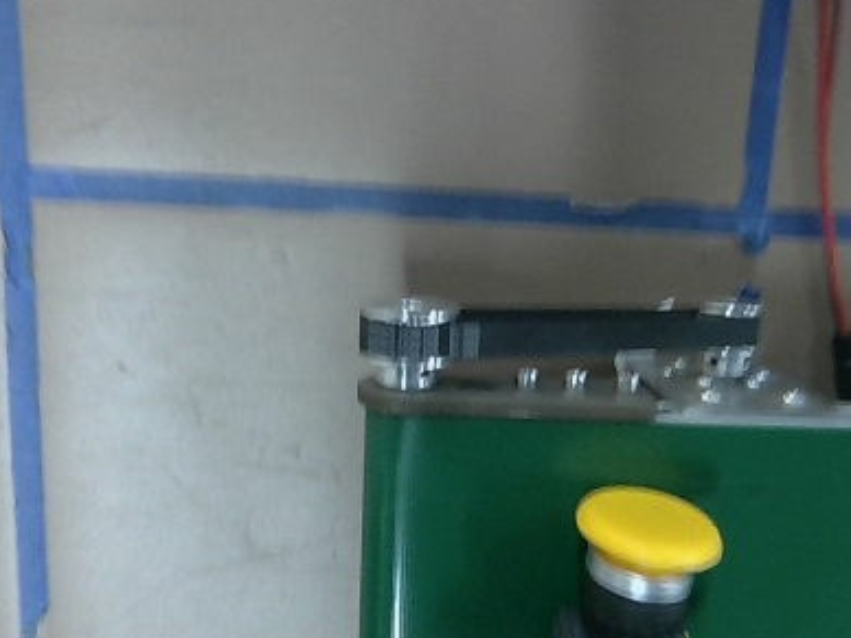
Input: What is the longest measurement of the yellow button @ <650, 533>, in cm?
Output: Approximately 3.7 centimeters
